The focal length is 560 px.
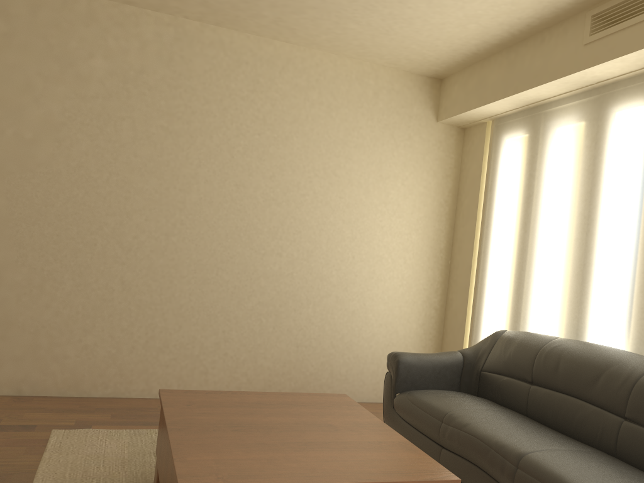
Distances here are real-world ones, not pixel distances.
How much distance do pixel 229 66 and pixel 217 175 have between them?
90 centimetres

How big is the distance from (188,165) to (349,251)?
1.55 metres

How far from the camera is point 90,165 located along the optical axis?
165 inches

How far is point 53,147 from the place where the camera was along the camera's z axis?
13.5 feet

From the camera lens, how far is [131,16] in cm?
428

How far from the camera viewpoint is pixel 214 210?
451 cm

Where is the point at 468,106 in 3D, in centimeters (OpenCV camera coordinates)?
(123, -113, 469)

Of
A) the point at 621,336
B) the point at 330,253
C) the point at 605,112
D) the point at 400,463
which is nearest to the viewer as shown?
the point at 400,463

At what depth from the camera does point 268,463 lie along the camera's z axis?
2.06 meters

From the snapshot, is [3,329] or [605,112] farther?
[3,329]

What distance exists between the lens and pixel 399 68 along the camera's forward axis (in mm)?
4992

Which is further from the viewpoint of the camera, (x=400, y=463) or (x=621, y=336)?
(x=621, y=336)

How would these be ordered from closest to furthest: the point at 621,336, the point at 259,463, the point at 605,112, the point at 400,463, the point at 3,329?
1. the point at 259,463
2. the point at 400,463
3. the point at 621,336
4. the point at 605,112
5. the point at 3,329

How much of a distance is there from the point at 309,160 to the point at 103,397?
2496 millimetres

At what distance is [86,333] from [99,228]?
799mm

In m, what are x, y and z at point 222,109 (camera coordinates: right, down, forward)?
(-0.80, -1.07, 4.52)

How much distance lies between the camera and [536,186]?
4.20 meters

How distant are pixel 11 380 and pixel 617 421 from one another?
3.94m

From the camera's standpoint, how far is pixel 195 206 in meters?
4.46

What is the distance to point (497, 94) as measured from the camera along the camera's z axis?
14.2ft

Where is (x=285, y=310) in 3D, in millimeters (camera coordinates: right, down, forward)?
(-311, 582, 4716)

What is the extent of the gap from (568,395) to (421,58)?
9.57 feet

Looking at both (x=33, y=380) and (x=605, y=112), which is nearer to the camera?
(x=605, y=112)
